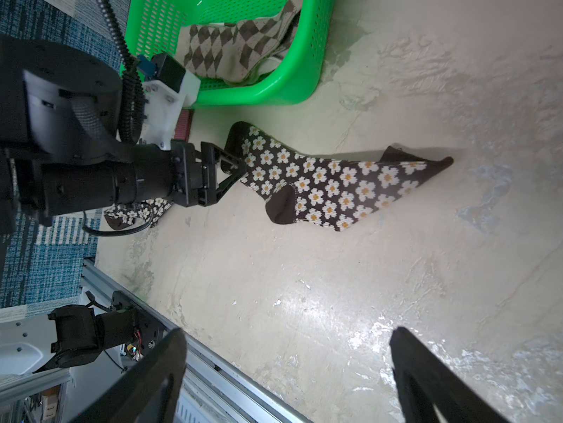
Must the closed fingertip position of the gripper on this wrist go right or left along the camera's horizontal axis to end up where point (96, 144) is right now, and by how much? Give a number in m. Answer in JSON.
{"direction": "left", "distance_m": 0.148}

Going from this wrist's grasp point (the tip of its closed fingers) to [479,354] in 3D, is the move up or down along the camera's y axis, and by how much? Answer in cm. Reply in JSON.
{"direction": "down", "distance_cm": 6.6}

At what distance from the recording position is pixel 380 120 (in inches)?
10.36

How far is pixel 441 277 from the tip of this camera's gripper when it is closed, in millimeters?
196

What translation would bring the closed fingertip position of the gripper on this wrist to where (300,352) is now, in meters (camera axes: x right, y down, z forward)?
(0.021, 0.115, 0.203)

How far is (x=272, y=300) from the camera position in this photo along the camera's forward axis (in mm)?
328

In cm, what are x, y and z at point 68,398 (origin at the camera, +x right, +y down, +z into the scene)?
(-58.6, 48.1, 67.4)

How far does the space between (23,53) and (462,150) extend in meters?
0.348

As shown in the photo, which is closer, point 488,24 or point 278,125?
point 488,24

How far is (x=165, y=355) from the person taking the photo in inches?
3.25

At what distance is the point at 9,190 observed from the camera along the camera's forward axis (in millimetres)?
175

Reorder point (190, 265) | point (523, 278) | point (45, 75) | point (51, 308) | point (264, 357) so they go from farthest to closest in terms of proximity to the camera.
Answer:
point (51, 308), point (190, 265), point (264, 357), point (523, 278), point (45, 75)

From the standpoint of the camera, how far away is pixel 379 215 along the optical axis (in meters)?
0.257

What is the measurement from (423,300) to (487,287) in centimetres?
5.2

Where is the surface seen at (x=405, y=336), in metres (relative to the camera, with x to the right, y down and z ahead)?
(0.045, 0.042, 0.085)

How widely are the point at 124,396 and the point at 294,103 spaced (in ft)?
1.034

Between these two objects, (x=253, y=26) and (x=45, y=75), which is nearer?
(x=45, y=75)

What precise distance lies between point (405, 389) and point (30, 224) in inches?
33.03

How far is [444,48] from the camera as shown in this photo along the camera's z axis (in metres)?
0.233

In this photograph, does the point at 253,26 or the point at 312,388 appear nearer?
the point at 312,388

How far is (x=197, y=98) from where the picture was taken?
0.293m

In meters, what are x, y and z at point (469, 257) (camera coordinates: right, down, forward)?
(0.172, 0.039, 0.211)

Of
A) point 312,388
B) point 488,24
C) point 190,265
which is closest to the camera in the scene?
point 488,24

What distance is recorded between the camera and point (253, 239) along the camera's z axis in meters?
0.353

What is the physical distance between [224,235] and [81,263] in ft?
1.898

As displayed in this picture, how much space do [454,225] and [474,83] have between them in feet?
0.415

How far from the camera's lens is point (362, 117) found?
10.79 inches
